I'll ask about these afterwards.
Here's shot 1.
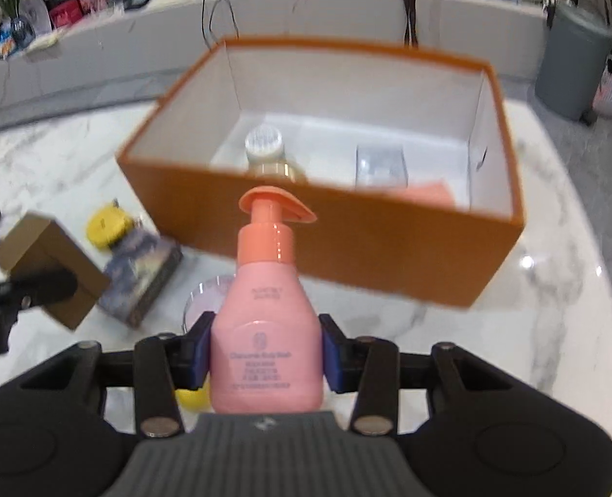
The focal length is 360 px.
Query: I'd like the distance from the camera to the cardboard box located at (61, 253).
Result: about 16.9 cm
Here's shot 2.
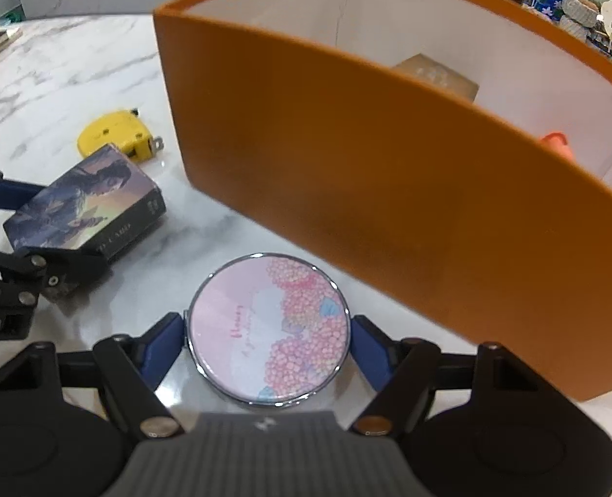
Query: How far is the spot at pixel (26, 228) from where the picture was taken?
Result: about 15.5 cm
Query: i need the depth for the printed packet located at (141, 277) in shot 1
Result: about 29.7 cm
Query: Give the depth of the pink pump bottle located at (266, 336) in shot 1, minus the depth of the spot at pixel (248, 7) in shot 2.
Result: -6.2 cm
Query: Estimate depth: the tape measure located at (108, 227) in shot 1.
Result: about 33.7 cm
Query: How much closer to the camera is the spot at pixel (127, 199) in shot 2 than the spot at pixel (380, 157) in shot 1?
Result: 15.3 cm
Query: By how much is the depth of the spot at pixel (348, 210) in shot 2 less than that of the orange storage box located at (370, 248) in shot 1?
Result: 9.6 cm
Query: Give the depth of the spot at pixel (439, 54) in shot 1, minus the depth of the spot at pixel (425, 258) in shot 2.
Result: 15.8 cm
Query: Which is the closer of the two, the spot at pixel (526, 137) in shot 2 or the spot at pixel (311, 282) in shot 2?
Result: the spot at pixel (526, 137) in shot 2
